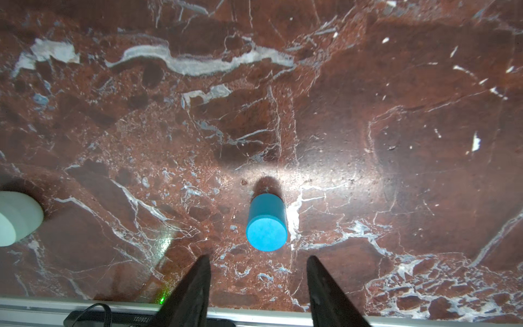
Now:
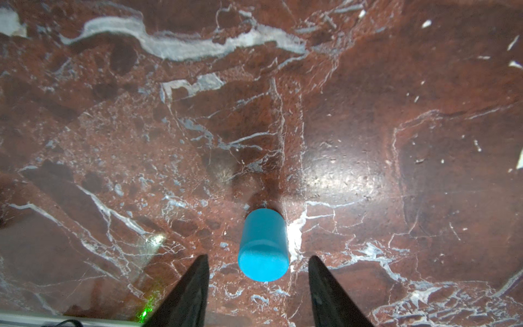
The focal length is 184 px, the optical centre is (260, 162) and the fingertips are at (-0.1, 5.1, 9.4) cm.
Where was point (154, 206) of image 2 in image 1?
[174, 195]
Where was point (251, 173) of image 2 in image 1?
[255, 164]
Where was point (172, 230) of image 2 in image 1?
[189, 216]
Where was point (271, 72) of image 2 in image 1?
[267, 81]
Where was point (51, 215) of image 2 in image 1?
[88, 206]
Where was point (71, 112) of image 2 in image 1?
[110, 119]
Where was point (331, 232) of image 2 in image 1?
[324, 212]
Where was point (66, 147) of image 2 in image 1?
[104, 148]
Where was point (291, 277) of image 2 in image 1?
[292, 255]
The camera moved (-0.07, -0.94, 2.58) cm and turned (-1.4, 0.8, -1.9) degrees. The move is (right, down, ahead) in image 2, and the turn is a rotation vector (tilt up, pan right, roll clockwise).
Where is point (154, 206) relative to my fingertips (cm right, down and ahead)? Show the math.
Match in image 1: (174, 195)
Lens distortion: small
Without the rotation = (174, 195) rotated by (1.4, -0.8, 1.9) degrees = (170, 188)
Parallax in y = 188 - 206 = -18 px
Pixels from centre = 188 - 162 = 26 px
Depth = (focal length · move down - pixels from centre · move ahead) / parallax = (184 · (-0.94) - 26 · 2.58) / (-18) = (-172.96 - 67.08) / (-18) = -240.04 / (-18) = 13.3 cm
Right of the camera ≈ -7.7 cm
Down from the camera ≈ 3.0 cm
Offset = (right, down, depth) - fingertips = (-7.7, 3.0, 13.3) - (-0.1, 5.1, 9.4) = (-7.6, -2.1, 3.9) cm
Between the fingers? no
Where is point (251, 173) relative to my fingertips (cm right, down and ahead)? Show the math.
Match in image 1: (255, 164)
Lens distortion: small
Without the rotation = (255, 164) rotated by (1.4, -0.8, 1.9) degrees = (252, 159)
Parallax in y = 159 - 173 = -14 px
Pixels from centre = 159 - 162 = -3 px
Depth = (focal length · move down - pixels from centre · move ahead) / parallax = (184 · (-0.94) - (-3) · 2.58) / (-14) = (-172.96 - (-7.74)) / (-14) = -165.22 / (-14) = 11.8 cm
Right of the camera = (x - centre x) · depth / focal length = (251 - 260) · 11.8 / 184 = -0.6 cm
Down from the camera = (y - centre y) · depth / focal length = (173 - 162) · 11.8 / 184 = 0.7 cm
Offset = (right, down, depth) - fingertips = (-0.6, 0.7, 11.8) - (-0.1, 5.1, 9.4) = (-0.5, -4.4, 2.4) cm
Between the fingers? no
